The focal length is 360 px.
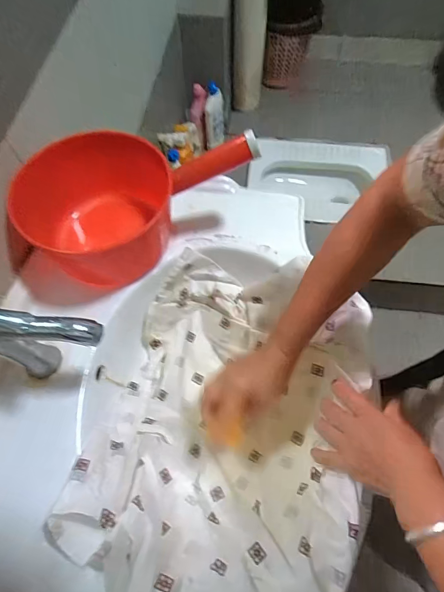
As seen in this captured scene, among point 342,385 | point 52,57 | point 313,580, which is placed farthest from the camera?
point 52,57

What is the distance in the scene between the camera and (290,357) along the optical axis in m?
0.402

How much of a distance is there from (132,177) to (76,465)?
37.6 cm

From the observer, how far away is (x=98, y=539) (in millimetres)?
363

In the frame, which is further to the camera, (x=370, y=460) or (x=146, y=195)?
(x=146, y=195)

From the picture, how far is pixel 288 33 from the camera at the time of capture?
1.329 m

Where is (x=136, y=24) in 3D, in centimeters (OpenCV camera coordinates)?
(-26.1, -82.8, 112.6)

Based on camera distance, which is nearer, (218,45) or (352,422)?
(352,422)

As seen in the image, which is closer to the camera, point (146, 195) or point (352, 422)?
point (352, 422)

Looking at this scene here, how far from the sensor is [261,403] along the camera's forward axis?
1.322 feet

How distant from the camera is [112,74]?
1298 mm

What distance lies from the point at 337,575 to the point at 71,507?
26.8cm

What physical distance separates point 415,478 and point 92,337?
330 millimetres

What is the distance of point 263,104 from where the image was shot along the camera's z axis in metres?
1.553

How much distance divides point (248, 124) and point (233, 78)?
24.8 cm

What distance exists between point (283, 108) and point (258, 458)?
1.552 metres

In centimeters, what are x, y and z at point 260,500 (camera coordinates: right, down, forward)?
(4.6, 24.6, 42.0)

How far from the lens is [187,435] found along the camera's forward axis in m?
0.520

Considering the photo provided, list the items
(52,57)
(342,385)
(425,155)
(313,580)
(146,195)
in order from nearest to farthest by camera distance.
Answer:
(425,155), (313,580), (342,385), (146,195), (52,57)

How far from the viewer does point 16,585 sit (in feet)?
1.135

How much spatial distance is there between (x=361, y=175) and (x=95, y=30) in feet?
3.347

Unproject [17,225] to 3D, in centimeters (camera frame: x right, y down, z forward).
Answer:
(-27.0, -9.3, 47.4)

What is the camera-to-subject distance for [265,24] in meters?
1.230
